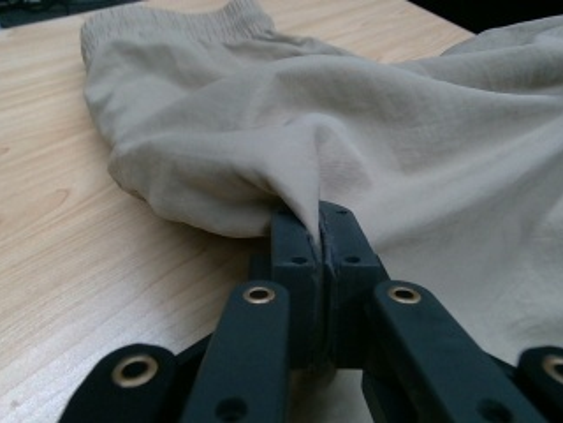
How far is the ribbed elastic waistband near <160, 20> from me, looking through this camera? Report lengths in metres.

0.33 m.

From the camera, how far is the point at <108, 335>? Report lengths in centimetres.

20 cm.

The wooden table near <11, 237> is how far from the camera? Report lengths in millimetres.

227 mm.

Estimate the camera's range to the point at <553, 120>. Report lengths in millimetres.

175 mm.

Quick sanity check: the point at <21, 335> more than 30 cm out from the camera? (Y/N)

N.

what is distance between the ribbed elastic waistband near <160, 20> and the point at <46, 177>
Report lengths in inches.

7 in.

